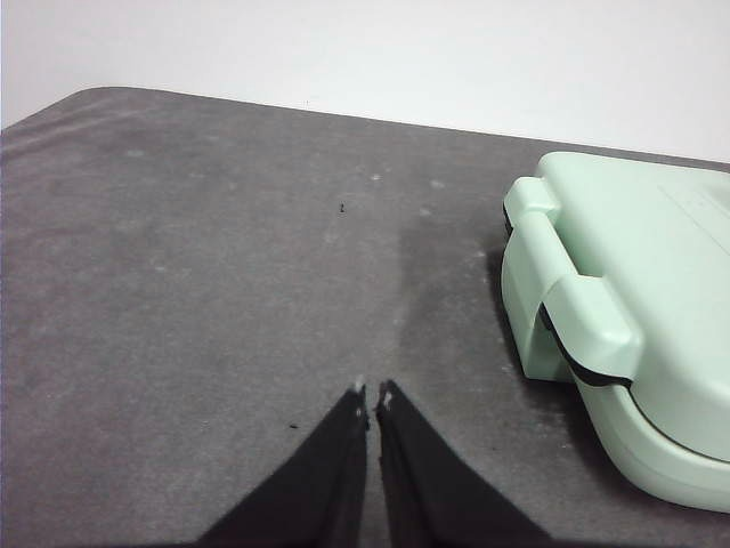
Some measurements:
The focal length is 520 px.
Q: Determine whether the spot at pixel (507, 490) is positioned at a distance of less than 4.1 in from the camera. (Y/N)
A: N
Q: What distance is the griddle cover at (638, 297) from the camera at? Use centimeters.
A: 23.4 cm
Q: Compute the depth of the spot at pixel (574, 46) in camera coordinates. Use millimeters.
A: 640 mm
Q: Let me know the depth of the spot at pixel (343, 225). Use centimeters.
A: 43.4 cm
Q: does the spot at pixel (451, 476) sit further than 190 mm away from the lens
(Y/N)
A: N
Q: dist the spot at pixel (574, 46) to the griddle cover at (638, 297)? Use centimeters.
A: 51.6 cm
